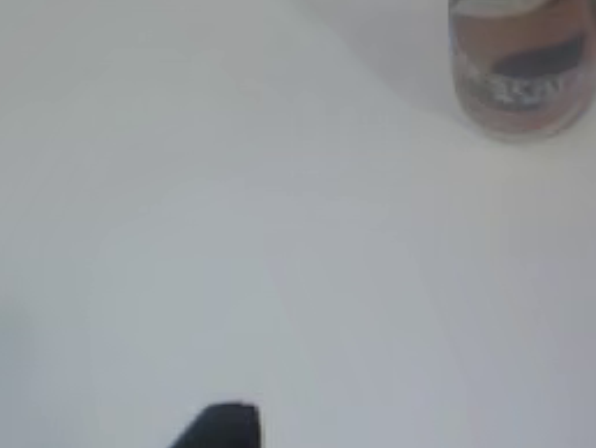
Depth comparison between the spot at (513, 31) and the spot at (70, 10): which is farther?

spot at (70, 10)

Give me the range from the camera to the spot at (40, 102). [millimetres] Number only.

496

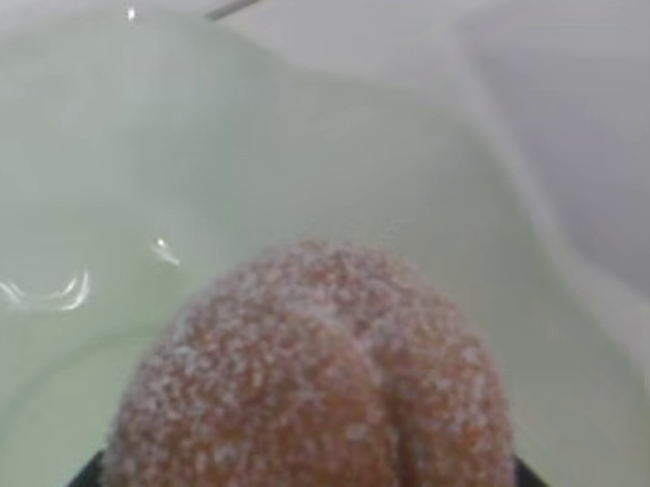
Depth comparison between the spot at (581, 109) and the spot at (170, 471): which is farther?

spot at (581, 109)

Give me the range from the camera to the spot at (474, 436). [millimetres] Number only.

93

